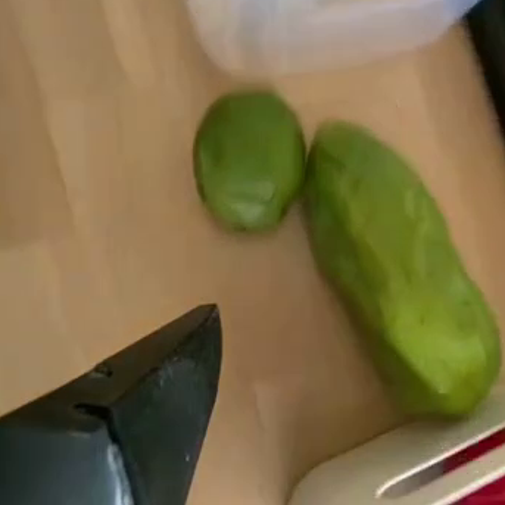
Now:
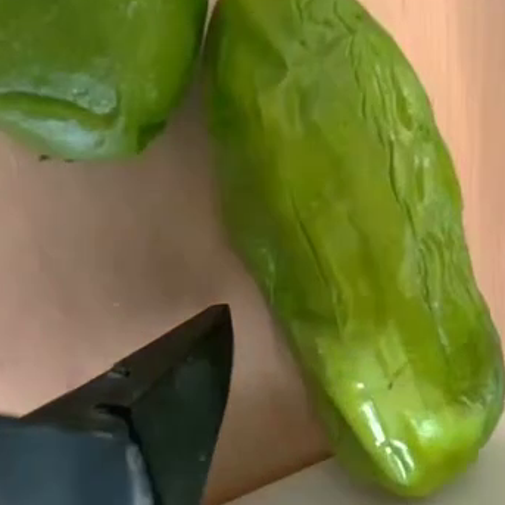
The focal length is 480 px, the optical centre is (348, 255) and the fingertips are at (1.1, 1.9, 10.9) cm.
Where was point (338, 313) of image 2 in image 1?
[386, 283]
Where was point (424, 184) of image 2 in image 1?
[422, 212]
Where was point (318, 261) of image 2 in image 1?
[372, 255]
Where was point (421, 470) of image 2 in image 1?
[452, 381]
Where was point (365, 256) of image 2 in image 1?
[395, 251]
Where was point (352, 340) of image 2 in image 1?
[396, 296]
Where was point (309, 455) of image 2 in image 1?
[385, 426]
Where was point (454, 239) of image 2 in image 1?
[443, 241]
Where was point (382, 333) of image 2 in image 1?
[412, 292]
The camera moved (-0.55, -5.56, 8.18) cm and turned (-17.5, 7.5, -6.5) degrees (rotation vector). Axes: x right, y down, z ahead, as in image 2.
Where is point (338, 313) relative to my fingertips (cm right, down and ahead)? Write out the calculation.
In image 1: (386, 283)
Lens distortion: small
Without the rotation = (386, 283) rotated by (17.5, -7.5, 6.5) degrees = (328, 135)
Shift in y = 135 − 313 = -178 px
Pixels from centre = 135 − 255 = -120 px
Depth = (focal length × move down − pixels from centre × move ahead) ÷ shift = (480 × (-5.56) − (-120) × 8.18) ÷ (-178) = (-2668.8 − (-981.6)) ÷ (-178) = -1687.2 ÷ (-178) = 9.5 cm
Right of the camera = (x − centre x) × depth ÷ focal length = (338 − 348) × 9.5 ÷ 480 = -0.2 cm
Down from the camera = (y − centre y) × depth ÷ focal length = (313 − 255) × 9.5 ÷ 480 = 1.1 cm
Offset = (right, down, depth) − fingertips = (-0.2, 1.1, 9.5) − (1.1, 1.9, 10.9) = (-1.3, -0.8, -1.4) cm
Is that point where the fingertips would close? maybe
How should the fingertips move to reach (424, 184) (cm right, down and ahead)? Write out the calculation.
In image 1: (422, 212)
Lens distortion: small
Without the rotation = (422, 212) rotated by (17.5, -7.5, 6.5) degrees = (375, 63)
Shift in y = 63 − 184 = -121 px
Pixels from centre = 63 − 255 = -192 px
Depth = (focal length × move down − pixels from centre × move ahead) ÷ shift = (480 × (-5.56) − (-192) × 8.18) ÷ (-121) = (-2668.8 − (-1570.56)) ÷ (-121) = -1098.24 ÷ (-121) = 9.1 cm
Right of the camera = (x − centre x) × depth ÷ focal length = (424 − 348) × 9.1 ÷ 480 = 1.4 cm
Down from the camera = (y − centre y) × depth ÷ focal length = (184 − 255) × 9.1 ÷ 480 = -1.3 cm
Offset = (right, down, depth) − fingertips = (1.4, -1.3, 9.1) − (1.1, 1.9, 10.9) = (0.3, -3.2, -1.8) cm
Is that point where the fingertips would close? no
